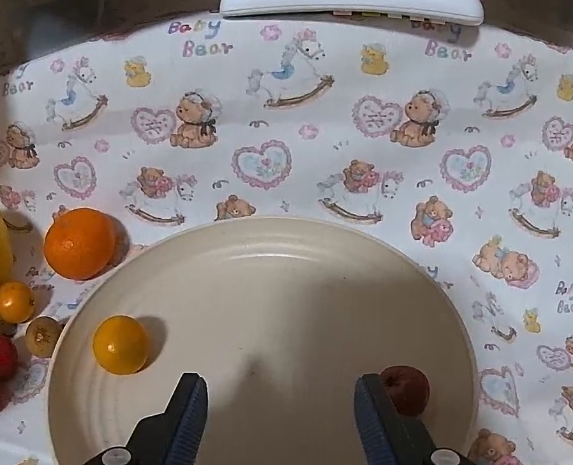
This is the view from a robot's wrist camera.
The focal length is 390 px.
Prompt: I want to know how far the small yellow-orange fruit at pixel (120, 344) is from point (120, 85). I need it in inches. Tell me briefly.
Response: Best guess: 5.9 in.

Prompt: The dark red fruit at pixel (405, 387) is how far from the camera, in inches? Tell me briefly.
Response: Approximately 5.7 in.

Prompt: does point (18, 347) sit closer to the lens than the small yellow-orange fruit at pixel (120, 344) does
Response: no

Prompt: depth from camera for the cream plate at pixel (281, 266)
I need it in inches. Answer in a sentence.
Response: The camera is 8.8 in from the cream plate at pixel (281, 266).

Prompt: Any idea how far the white remote control at pixel (351, 0) is from the dark red fruit at pixel (405, 387), in inches? Tell me briefly.
Response: Straight line: 7.2 in.

Prompt: In this picture, how far from the camera is the white remote control at pixel (351, 0), in inches? Tell me briefly.
Response: 6.8 in from the camera.

